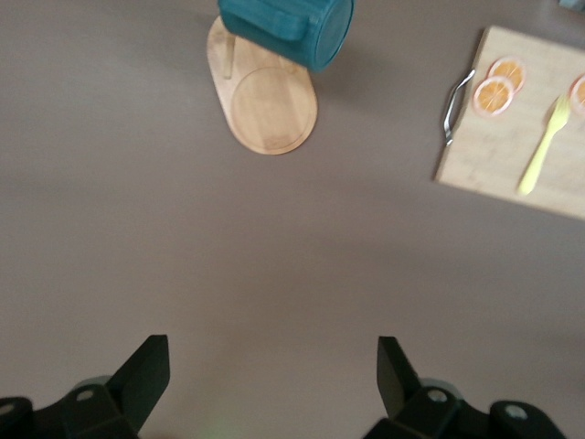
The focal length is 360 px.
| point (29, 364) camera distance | 0.626 m |
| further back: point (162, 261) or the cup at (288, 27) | point (162, 261) |
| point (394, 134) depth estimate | 0.564 m |
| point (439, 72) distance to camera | 0.545 m |
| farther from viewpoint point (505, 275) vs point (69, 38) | point (505, 275) |
